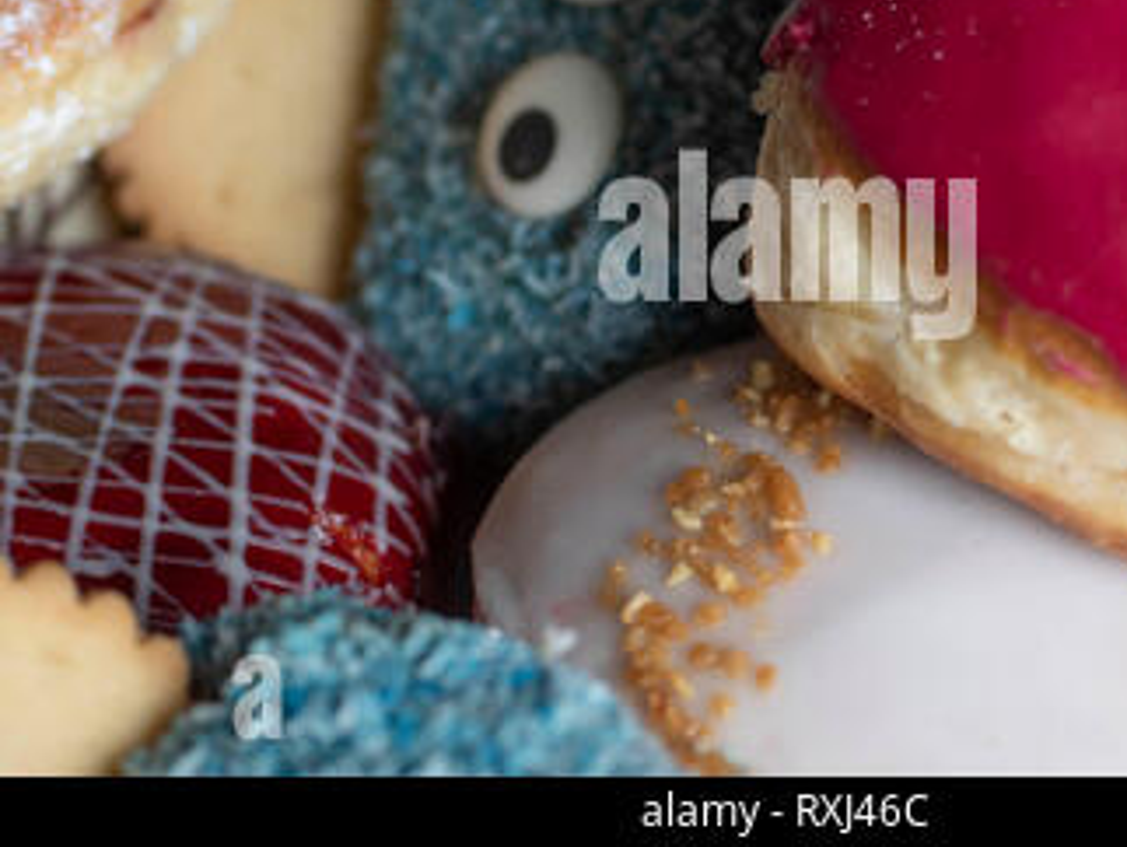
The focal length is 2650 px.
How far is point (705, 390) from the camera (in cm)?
26.4
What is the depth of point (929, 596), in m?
0.238
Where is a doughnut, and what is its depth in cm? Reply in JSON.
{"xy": [873, 600], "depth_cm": 23.7}
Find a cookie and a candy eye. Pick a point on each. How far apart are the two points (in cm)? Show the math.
Cookie: pixel (274, 89), depth ≈ 32.0 cm
Candy eye: pixel (551, 134), depth ≈ 28.6 cm
Gap across the image ≈ 3.7 cm
Depth gap = 32.0 - 28.6 = 3.4 cm
Total distance = √(gap across the image² + depth gap²) = √(3.7² + 3.4²) = 5.0 cm
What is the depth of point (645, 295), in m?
0.282
